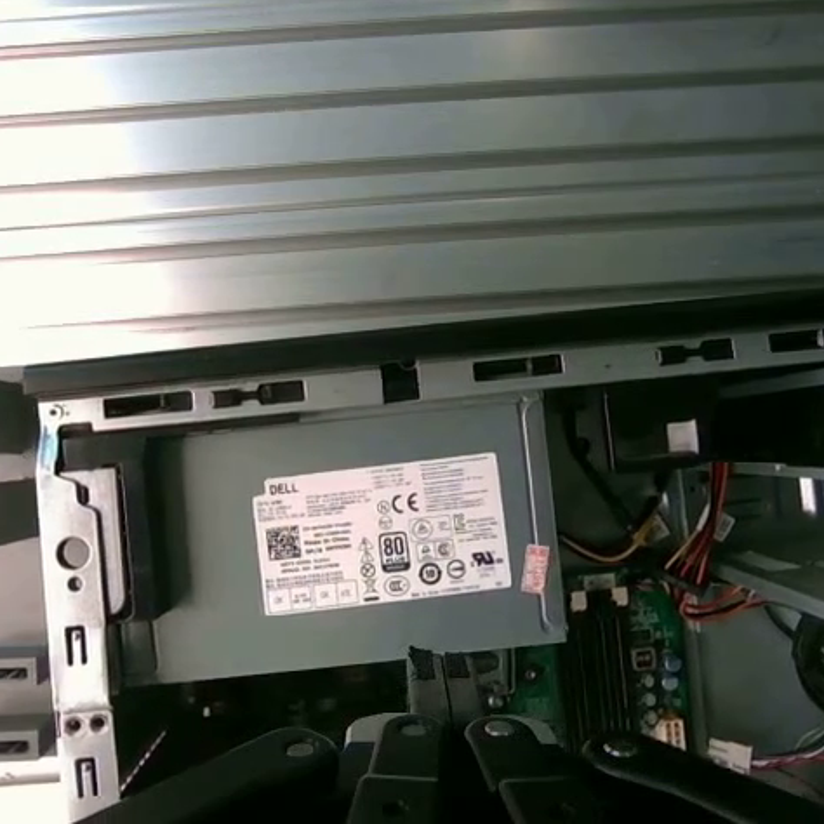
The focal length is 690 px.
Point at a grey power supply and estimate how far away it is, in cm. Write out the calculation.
Position in the image: (358, 538)
Opposite edges: (169, 556), (552, 517)
Size in the image = √((552 - 169)² + (556 - 517)²) = 385 px
Physical size ≈ 12.0 cm
Depth = focal length × physical size / size in the image = 690 × 12.0 / 385 = 21.5 cm
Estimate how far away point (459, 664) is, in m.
0.149
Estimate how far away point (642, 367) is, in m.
0.208
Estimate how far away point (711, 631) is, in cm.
36.6
